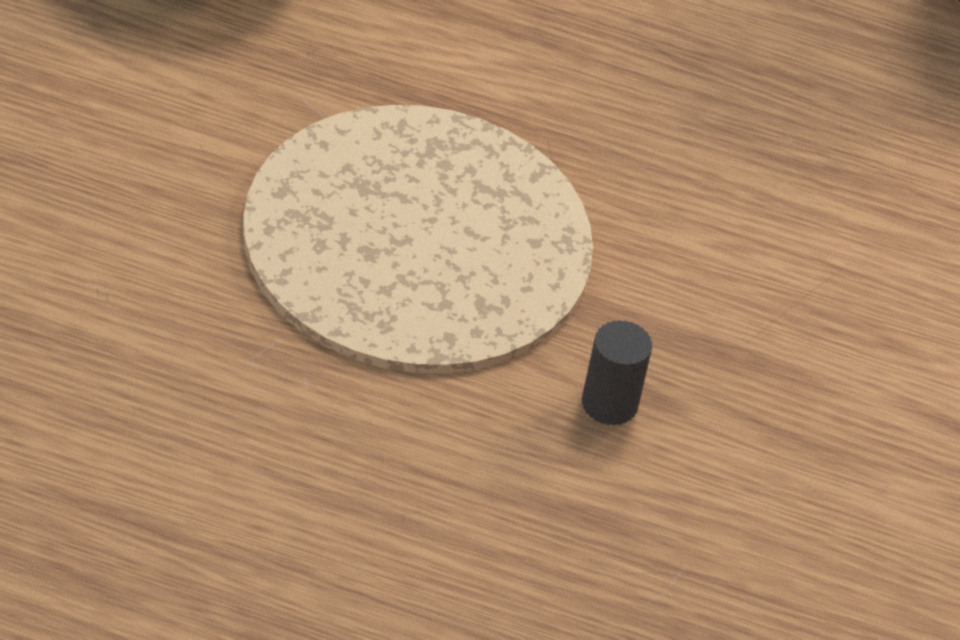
depth at the cap at (616, 372) ... 1.2 m
pixel (259, 117) depth (from camera) ... 1.3 m
the coaster at (417, 239) depth (from camera) ... 1.3 m
pixel (842, 536) z-depth ... 1.2 m
camera depth of pixel (358, 182) ... 1.3 m
